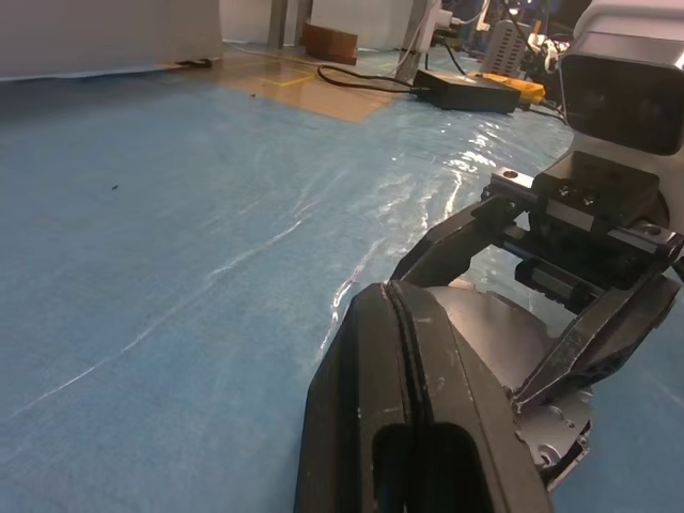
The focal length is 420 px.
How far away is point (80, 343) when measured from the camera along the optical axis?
0.174 metres

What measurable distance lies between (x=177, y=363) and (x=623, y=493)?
190 mm

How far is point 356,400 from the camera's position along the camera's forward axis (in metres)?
0.061

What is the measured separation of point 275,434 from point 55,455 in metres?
0.072

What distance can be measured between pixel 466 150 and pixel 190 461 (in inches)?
19.46

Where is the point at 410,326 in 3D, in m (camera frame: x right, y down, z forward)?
(0.012, 0.012, 0.076)

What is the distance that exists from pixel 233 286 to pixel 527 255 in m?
0.146

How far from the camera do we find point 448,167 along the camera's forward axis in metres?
0.464

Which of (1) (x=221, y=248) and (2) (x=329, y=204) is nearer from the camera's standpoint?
(1) (x=221, y=248)

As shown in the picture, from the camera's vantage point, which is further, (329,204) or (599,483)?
(329,204)

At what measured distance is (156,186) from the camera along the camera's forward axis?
30.8 cm

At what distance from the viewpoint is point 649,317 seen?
13.3 centimetres

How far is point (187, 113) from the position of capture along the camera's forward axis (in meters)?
0.459

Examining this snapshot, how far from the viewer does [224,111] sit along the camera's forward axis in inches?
19.25

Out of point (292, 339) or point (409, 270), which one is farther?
point (292, 339)

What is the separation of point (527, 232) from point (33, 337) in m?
0.216

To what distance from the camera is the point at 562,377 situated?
0.392 feet

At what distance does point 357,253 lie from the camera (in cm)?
27.7

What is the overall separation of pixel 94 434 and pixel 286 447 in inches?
2.63

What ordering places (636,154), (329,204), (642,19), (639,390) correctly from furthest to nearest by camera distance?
(329,204) > (639,390) > (636,154) > (642,19)

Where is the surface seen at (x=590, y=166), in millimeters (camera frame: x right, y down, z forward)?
(104, -39, 174)

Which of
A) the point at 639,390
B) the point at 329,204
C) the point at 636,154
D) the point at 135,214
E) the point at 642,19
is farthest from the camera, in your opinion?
the point at 329,204

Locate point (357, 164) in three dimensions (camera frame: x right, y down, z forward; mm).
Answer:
(15, -95, 420)
